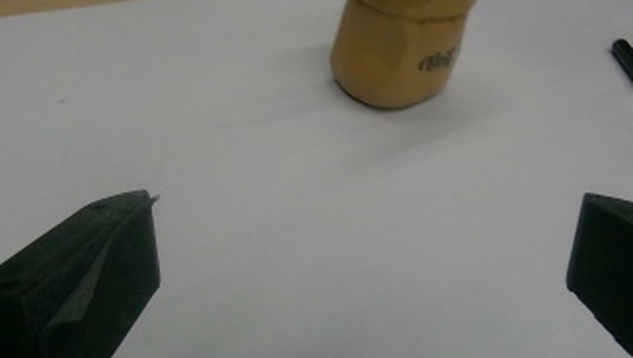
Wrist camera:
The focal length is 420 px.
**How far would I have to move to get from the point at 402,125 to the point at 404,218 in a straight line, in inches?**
3.0

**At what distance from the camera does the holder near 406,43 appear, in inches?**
9.4

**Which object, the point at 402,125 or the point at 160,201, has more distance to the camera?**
point at 402,125

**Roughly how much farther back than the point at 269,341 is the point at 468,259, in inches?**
1.4

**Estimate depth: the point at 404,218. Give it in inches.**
8.0

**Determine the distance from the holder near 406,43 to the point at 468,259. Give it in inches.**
4.9

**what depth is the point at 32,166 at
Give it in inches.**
8.2

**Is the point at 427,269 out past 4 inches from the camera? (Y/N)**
Y

